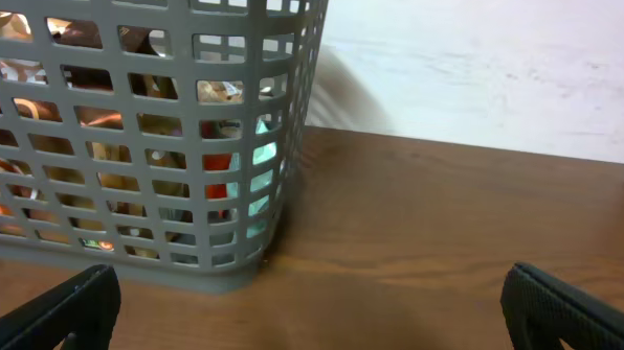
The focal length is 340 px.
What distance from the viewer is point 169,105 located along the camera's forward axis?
18.1 cm

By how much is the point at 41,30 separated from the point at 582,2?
0.652 m

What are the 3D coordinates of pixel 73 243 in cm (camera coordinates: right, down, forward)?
(-18.6, 5.4, 26.6)

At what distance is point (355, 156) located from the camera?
54.9 centimetres

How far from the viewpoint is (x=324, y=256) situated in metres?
0.350

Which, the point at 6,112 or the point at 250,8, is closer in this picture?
the point at 250,8

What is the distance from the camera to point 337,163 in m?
0.523

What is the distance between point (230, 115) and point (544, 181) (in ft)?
1.771

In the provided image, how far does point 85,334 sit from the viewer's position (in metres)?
0.083

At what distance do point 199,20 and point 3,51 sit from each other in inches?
4.26

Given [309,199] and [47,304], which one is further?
[309,199]

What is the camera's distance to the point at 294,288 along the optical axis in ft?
1.022

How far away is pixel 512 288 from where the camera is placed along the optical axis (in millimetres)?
89

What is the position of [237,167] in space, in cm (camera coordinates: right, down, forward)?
(-4.8, -0.5, 22.1)

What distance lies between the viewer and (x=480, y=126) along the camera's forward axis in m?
0.607

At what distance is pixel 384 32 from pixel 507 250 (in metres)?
0.368

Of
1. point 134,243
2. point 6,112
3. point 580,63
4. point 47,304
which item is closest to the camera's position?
point 47,304

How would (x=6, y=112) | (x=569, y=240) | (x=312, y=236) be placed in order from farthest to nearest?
(x=569, y=240) > (x=312, y=236) > (x=6, y=112)

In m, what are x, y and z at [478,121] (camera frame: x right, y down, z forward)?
(0.300, -0.096, 0.603)

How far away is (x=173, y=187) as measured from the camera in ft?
0.738

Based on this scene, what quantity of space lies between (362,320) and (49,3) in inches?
11.55

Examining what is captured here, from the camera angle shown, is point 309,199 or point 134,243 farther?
point 309,199

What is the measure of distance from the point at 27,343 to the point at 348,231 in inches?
13.39
